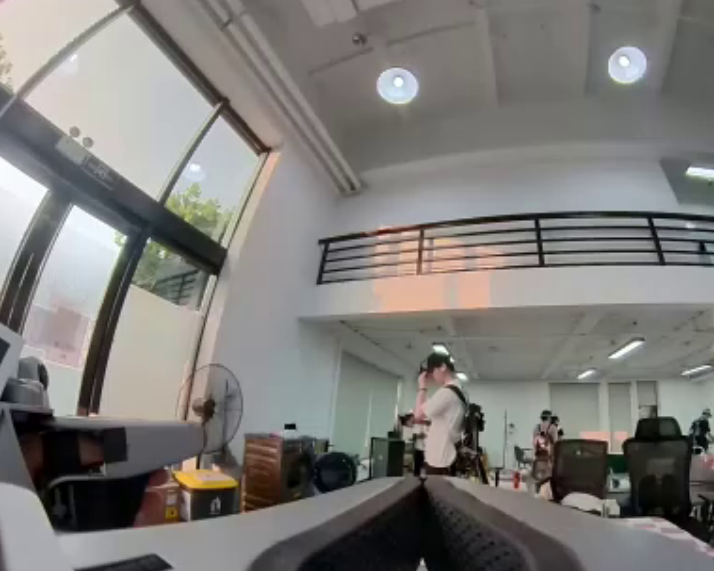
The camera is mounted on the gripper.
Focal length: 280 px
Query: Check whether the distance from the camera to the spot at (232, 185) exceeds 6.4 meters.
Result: no
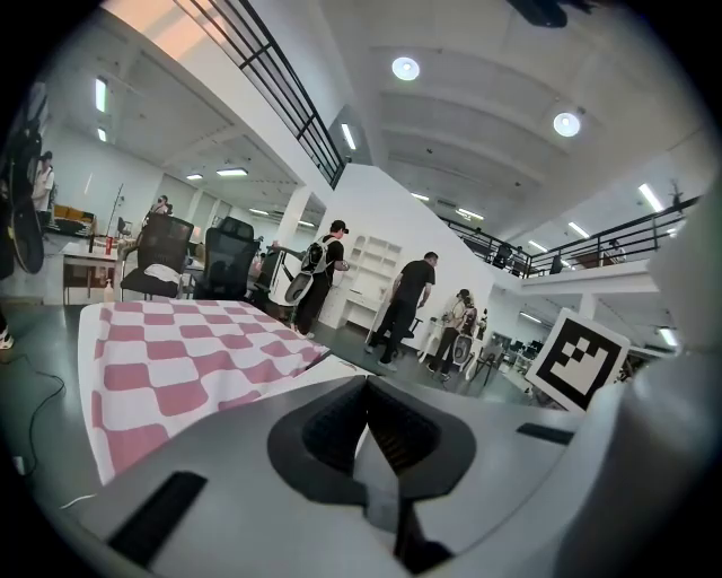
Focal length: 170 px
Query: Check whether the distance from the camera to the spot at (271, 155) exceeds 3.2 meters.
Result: no
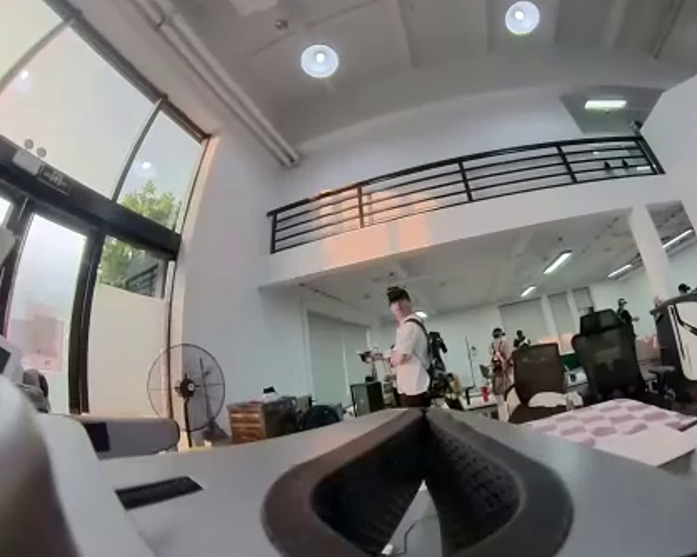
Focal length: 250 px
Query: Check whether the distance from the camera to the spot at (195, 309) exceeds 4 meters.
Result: no
